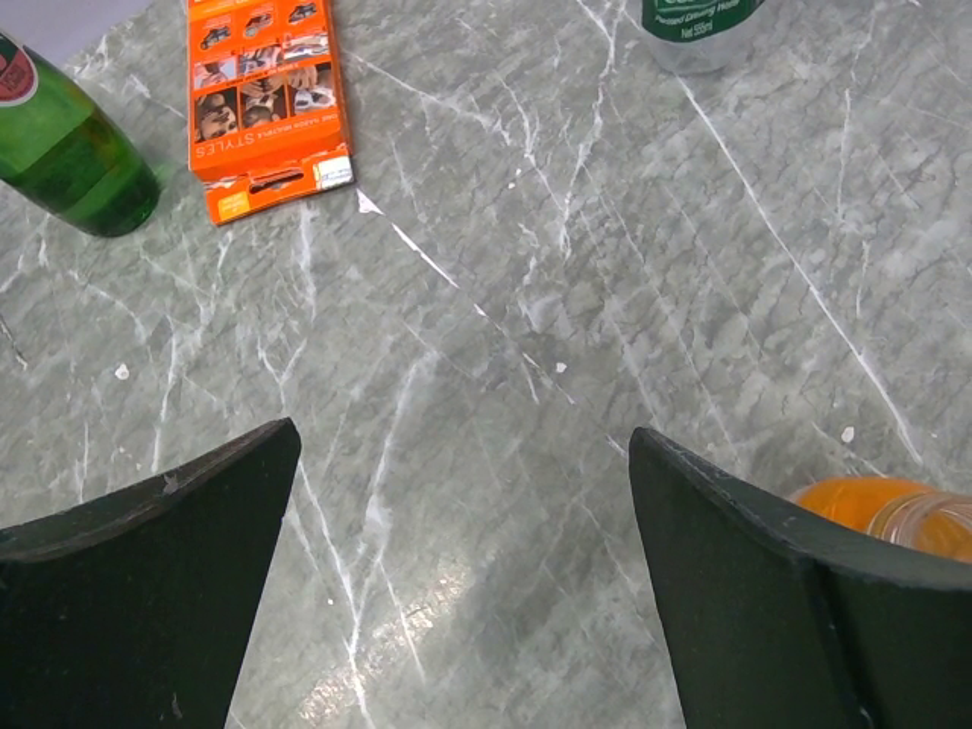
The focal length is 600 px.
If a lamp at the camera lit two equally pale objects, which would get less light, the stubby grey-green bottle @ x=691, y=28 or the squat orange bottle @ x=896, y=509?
the stubby grey-green bottle
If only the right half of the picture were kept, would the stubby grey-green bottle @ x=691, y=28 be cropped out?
no
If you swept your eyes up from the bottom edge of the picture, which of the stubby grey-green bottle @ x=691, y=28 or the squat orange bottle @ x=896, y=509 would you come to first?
the squat orange bottle
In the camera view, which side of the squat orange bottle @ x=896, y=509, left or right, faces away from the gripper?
right
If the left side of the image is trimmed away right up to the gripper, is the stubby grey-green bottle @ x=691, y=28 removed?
no
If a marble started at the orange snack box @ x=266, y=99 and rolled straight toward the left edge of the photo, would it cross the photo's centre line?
no
